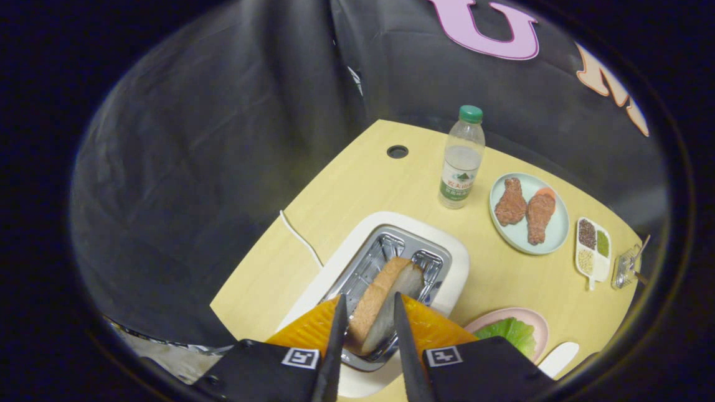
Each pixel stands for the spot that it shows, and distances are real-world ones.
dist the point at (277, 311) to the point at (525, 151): 790 mm
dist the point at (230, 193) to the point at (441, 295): 597 mm
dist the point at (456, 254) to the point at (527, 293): 237 mm
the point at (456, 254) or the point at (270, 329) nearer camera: The point at (456, 254)
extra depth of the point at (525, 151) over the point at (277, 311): 113 mm
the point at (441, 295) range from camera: 144 mm
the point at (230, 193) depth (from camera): 521 mm
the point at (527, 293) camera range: 219 mm
